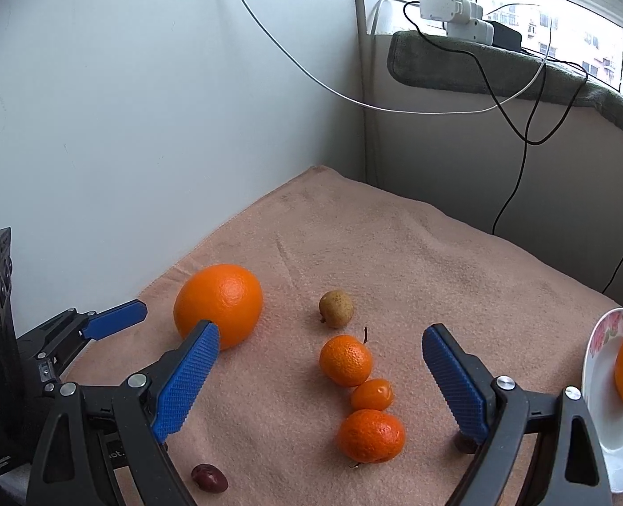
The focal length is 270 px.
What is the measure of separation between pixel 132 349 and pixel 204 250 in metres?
0.133

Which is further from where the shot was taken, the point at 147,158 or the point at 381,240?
the point at 381,240

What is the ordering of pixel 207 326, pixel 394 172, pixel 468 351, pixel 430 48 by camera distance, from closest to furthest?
pixel 207 326, pixel 468 351, pixel 430 48, pixel 394 172

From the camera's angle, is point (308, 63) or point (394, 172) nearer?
point (308, 63)

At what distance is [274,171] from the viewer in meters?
0.334

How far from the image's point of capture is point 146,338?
21.7 cm

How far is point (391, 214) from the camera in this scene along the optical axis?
294 mm

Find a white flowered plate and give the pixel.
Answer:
(602, 413)

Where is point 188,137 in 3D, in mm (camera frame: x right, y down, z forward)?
(-117, -108, 225)

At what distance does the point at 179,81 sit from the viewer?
7.40 inches

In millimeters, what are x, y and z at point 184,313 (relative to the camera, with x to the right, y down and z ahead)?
(-92, 44, 181)

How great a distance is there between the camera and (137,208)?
0.214 m

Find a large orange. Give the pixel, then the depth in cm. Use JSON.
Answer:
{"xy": [218, 304], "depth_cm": 18.3}

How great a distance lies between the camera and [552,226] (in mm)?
286

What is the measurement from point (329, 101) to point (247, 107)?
0.476ft

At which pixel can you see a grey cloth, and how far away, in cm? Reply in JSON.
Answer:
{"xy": [495, 72], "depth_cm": 23.3}

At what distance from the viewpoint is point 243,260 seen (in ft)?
0.901

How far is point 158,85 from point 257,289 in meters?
0.197

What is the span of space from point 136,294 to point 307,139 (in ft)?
0.953

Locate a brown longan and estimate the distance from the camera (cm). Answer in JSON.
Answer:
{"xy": [336, 309], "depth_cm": 20.2}

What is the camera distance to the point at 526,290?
199 millimetres
